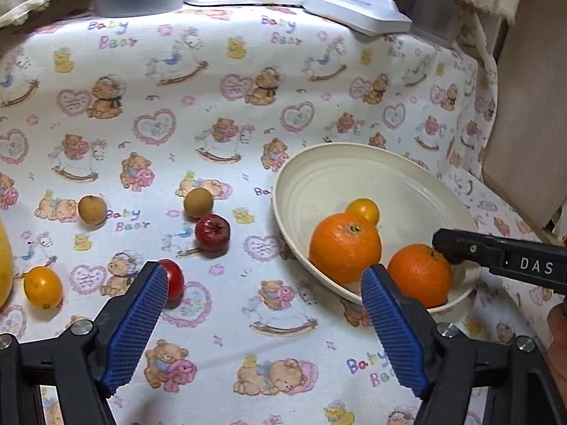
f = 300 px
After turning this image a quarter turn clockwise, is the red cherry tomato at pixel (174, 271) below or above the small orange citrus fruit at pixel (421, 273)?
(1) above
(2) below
1
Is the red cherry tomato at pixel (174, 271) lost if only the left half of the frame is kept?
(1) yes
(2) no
2
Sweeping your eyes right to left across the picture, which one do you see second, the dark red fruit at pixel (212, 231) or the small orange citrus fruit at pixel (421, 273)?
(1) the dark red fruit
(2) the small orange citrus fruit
1
